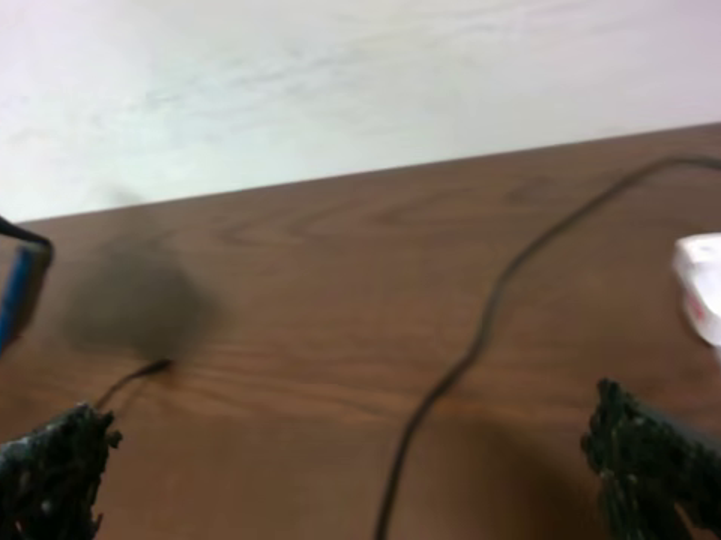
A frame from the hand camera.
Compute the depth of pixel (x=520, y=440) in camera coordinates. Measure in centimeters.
30.1

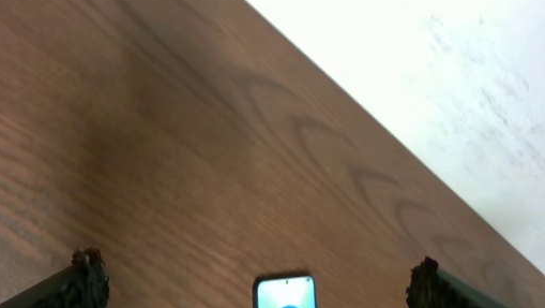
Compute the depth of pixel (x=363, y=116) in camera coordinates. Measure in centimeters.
51.4

